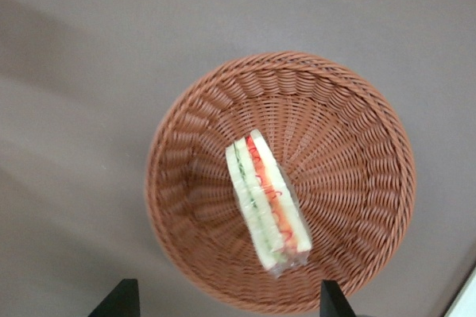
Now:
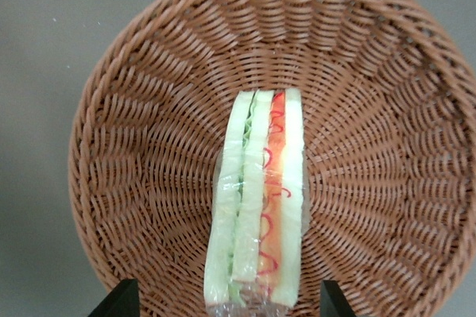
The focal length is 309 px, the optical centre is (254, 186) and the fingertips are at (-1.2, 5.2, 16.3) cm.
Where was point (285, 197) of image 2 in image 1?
[279, 196]
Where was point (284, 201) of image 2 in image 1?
[279, 198]
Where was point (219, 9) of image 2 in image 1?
[218, 89]
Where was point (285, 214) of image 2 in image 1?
[283, 205]
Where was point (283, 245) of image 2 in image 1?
[289, 222]
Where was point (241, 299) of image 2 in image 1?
[282, 258]
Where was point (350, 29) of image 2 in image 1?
[303, 82]
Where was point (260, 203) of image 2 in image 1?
[268, 207]
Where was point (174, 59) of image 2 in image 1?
[198, 120]
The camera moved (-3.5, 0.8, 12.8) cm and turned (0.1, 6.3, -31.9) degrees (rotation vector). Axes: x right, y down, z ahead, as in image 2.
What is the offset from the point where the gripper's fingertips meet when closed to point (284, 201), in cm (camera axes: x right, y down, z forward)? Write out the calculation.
Same point in image 1: (279, 198)
Lens distortion: small
Corrected for the turn = (279, 198) rotated by (-0.1, -6.3, 31.9) degrees = (236, 201)
Disparity in x = 236 - 284 = -48 px
Pixels from centre = 236 - 254 = -18 px
Depth = (focal length * move right - pixels from centre * move ahead) / disparity = (309 * (-3.5) - (-18) * 12.8) / (-48) = (-1081.5 - (-230.4)) / (-48) = -851.1 / (-48) = 17.7 cm
Right of the camera = (x - centre x) * depth / focal length = (284 - 254) * 17.7 / 309 = 1.7 cm
Down from the camera = (y - centre y) * depth / focal length = (201 - 186) * 17.7 / 309 = 0.9 cm
Offset = (right, down, depth) - fingertips = (1.7, 0.9, 17.7) - (-1.2, 5.2, 16.3) = (2.9, -4.3, 1.4) cm
Between the fingers? no
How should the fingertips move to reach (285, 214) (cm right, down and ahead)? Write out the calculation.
Same point in image 1: (283, 205)
Lens distortion: small
Corrected for the turn = (283, 205) rotated by (-0.1, -6.3, 31.9) degrees = (236, 209)
Disparity in x = 236 - 285 = -49 px
Pixels from centre = 236 - 254 = -18 px
Depth = (focal length * move right - pixels from centre * move ahead) / disparity = (309 * (-3.5) - (-18) * 12.8) / (-49) = (-1081.5 - (-230.4)) / (-49) = -851.1 / (-49) = 17.4 cm
Right of the camera = (x - centre x) * depth / focal length = (285 - 254) * 17.4 / 309 = 1.7 cm
Down from the camera = (y - centre y) * depth / focal length = (214 - 186) * 17.4 / 309 = 1.6 cm
Offset = (right, down, depth) - fingertips = (1.7, 1.6, 17.4) - (-1.2, 5.2, 16.3) = (2.9, -3.6, 1.1) cm
Between the fingers? no
